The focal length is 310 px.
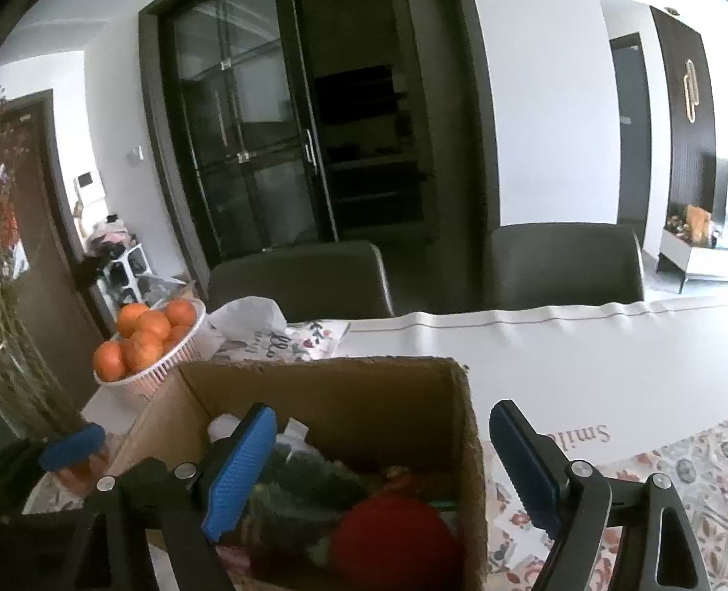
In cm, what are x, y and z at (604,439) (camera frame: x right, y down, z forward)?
(25.5, 14.9, 23.4)

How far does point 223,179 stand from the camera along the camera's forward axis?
1392 millimetres

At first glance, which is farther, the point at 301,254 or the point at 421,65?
the point at 421,65

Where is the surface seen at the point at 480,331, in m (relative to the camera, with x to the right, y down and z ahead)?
(0.173, 0.053, 0.440)

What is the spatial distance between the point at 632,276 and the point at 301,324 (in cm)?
63.0

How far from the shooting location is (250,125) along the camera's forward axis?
124.4cm

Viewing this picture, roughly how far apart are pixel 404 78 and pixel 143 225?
1550 mm

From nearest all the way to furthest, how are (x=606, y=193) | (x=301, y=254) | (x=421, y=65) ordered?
(x=301, y=254) → (x=606, y=193) → (x=421, y=65)

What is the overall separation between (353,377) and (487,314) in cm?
33.9

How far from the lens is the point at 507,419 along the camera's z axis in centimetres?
9.3

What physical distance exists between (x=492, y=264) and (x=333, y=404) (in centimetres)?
40.3

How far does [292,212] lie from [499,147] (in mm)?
954

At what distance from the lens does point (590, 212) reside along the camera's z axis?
1081 mm

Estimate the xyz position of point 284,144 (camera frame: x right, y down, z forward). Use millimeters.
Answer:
(-362, -687, 1272)

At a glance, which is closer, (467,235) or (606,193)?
(606,193)

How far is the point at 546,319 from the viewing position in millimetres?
431

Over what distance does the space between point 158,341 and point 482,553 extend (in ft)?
1.572

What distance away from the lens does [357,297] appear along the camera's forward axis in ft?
1.738

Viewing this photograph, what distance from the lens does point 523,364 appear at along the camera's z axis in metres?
0.364

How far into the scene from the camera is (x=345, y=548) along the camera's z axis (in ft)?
0.437

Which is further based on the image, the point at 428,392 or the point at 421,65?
the point at 421,65

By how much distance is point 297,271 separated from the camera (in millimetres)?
550

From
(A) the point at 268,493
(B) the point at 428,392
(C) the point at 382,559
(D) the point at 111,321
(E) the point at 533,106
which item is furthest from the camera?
(D) the point at 111,321
